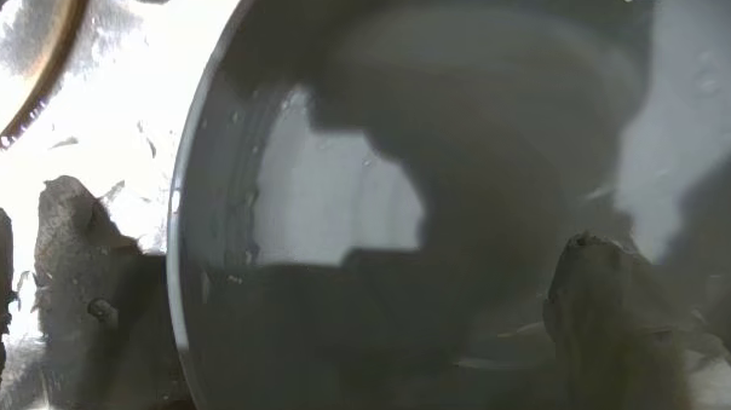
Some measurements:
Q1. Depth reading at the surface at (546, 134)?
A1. The picture puts the surface at (546, 134) at a depth of 0.170 m.

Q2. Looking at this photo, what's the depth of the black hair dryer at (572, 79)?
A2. No black hair dryer in view, so I can't say.

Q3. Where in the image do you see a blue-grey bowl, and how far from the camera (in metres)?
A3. (460, 162), 0.166 m

